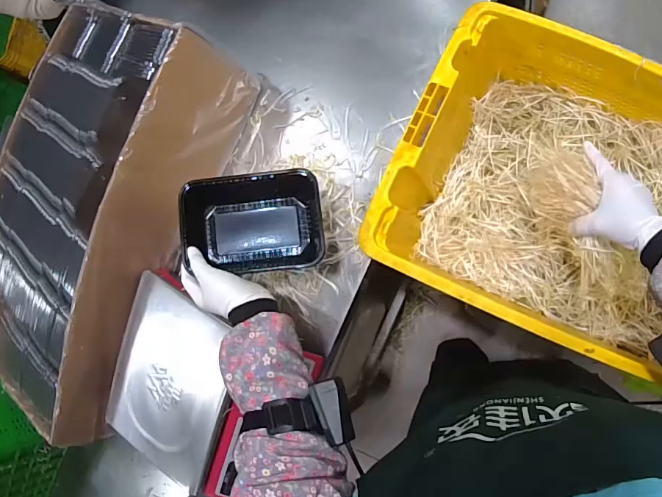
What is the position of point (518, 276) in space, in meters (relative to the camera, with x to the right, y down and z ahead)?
(0.272, 0.046, 0.625)

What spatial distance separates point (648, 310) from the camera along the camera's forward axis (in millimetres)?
535

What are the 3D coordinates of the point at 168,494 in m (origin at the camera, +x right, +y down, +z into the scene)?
(-0.337, 0.479, 0.750)

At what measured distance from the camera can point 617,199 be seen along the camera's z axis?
0.437 metres

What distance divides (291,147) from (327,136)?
0.064m

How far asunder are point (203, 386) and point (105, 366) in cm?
20.5

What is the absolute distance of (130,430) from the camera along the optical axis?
0.663 meters

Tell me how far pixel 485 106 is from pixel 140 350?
0.703 metres

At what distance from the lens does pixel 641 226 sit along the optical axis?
0.410m

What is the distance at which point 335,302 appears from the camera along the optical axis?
66.2 centimetres

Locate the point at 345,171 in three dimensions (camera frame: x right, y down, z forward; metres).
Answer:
(0.021, -0.115, 0.677)

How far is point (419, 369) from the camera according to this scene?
1.351 m

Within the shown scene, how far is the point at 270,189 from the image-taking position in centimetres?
62.0

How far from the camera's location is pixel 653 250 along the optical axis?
39.0 cm

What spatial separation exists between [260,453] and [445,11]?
0.684 m

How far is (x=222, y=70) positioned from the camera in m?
0.654

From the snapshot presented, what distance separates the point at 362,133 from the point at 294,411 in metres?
0.424
